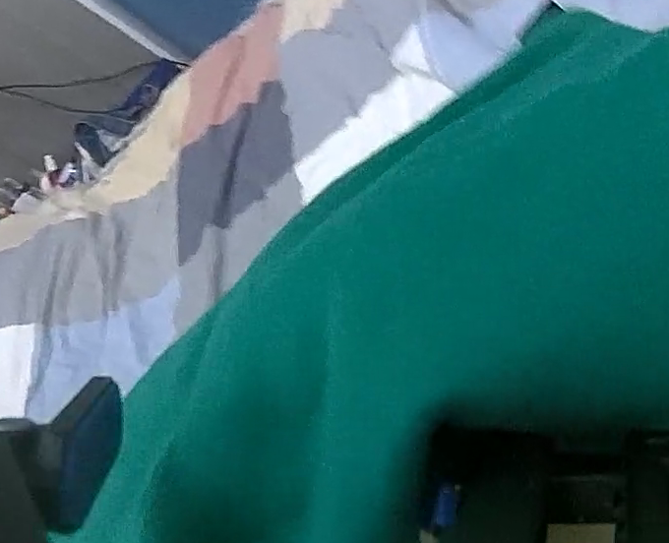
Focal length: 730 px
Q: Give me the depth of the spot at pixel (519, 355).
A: Its depth is about 8.9 centimeters.
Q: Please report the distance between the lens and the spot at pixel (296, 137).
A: Maybe 64.1 centimeters.
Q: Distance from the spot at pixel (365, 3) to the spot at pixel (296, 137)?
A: I'd say 13.8 centimeters.
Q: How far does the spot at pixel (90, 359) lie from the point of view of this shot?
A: 75.9 centimeters.
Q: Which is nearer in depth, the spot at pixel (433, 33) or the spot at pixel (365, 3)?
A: The spot at pixel (433, 33) is the nearer one.
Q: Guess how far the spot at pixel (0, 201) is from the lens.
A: The spot at pixel (0, 201) sits about 154.8 centimeters away.
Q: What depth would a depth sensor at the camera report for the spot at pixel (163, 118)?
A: I'd estimate 93.9 centimeters.
